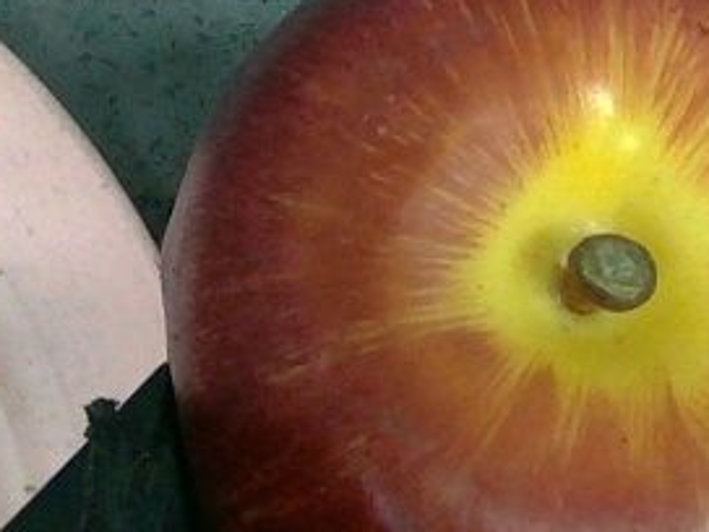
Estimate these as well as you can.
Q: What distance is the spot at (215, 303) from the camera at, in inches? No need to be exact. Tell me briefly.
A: The depth is 3 in.
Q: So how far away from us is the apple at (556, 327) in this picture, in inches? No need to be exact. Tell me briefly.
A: About 3 in.
